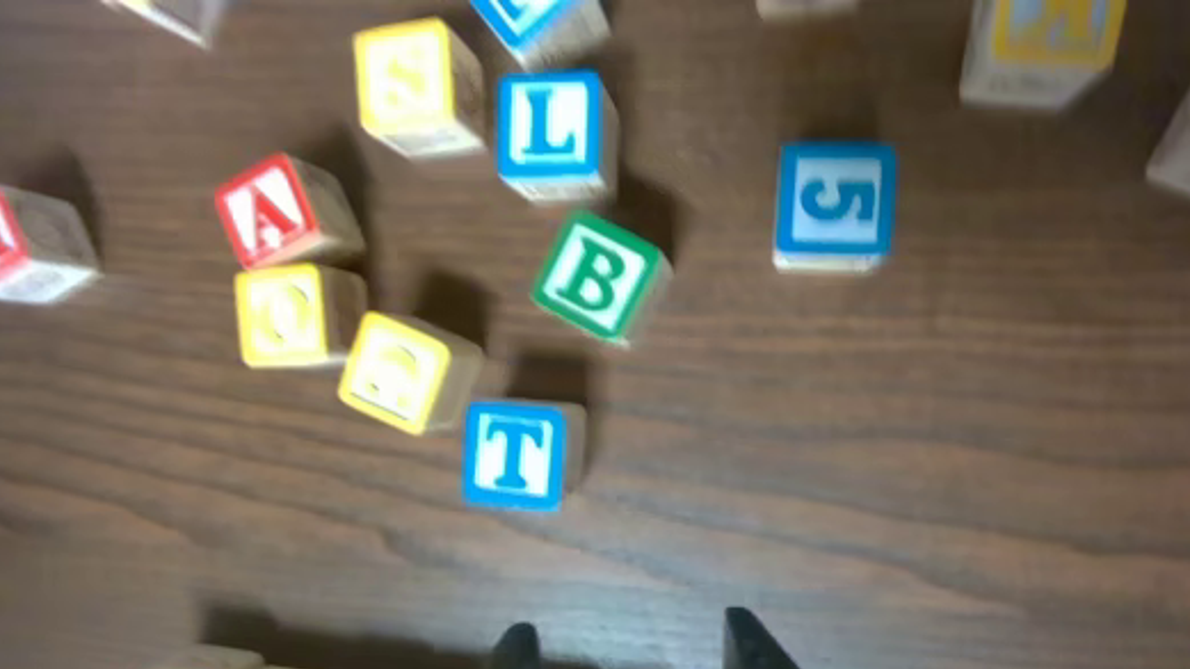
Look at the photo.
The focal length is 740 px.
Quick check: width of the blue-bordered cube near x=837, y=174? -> 1.2 inches
